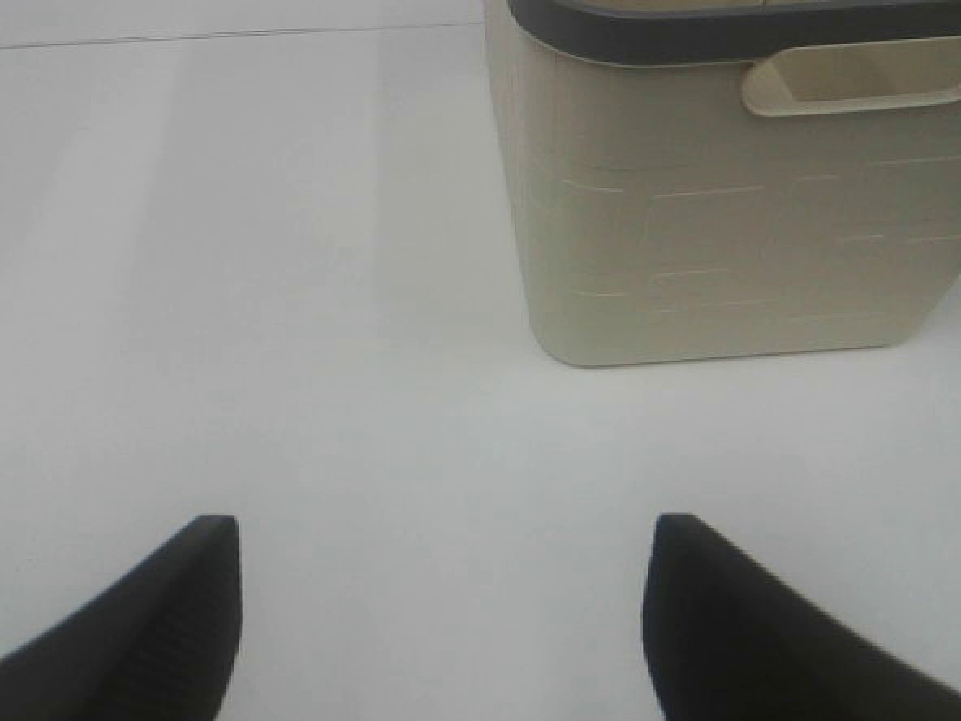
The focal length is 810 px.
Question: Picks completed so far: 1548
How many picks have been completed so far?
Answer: 1548 picks

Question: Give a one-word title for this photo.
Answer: Container

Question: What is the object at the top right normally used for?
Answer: It is normally used for holding or storing things.

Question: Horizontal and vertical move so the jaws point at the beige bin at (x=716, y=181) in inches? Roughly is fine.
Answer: 5 inches right and 1 inch up.

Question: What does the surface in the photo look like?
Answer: It is a plain, smooth, white or pale grey surface.

